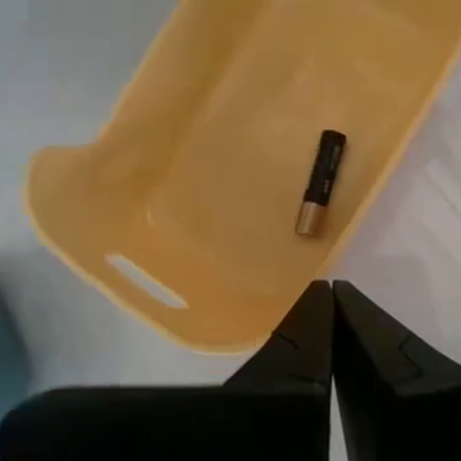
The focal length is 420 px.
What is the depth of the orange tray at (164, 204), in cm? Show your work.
Actual size ≈ 11.2 cm
Opposite edges: (162, 33), (364, 212)
Apparent size = √((364 − 162)² + (212 − 33)²) = 270 px
Distance from the camera = focal length × actual size ÷ apparent size = 420 × 11.2 ÷ 270 = 17.4 cm
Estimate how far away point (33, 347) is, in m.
0.20
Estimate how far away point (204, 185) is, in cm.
18.5
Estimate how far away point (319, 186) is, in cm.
16.5
